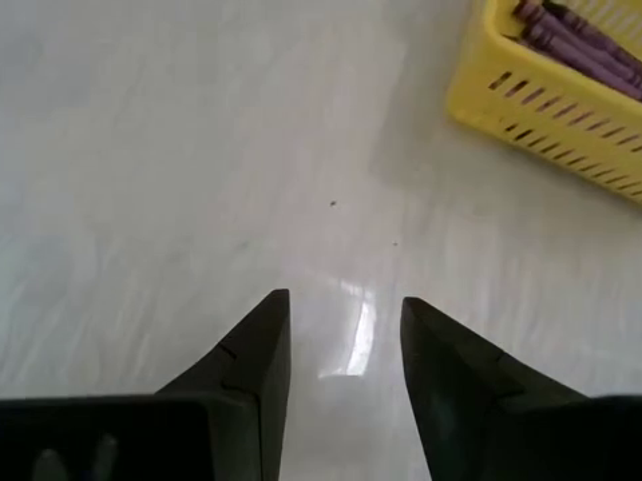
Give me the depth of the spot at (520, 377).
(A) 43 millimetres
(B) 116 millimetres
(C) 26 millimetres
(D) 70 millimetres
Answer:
D
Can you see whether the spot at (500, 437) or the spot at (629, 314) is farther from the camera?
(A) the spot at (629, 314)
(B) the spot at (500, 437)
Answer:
A
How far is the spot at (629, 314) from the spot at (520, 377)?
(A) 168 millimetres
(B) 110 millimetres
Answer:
A
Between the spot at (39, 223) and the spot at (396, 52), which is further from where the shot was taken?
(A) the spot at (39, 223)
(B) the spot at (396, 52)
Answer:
B
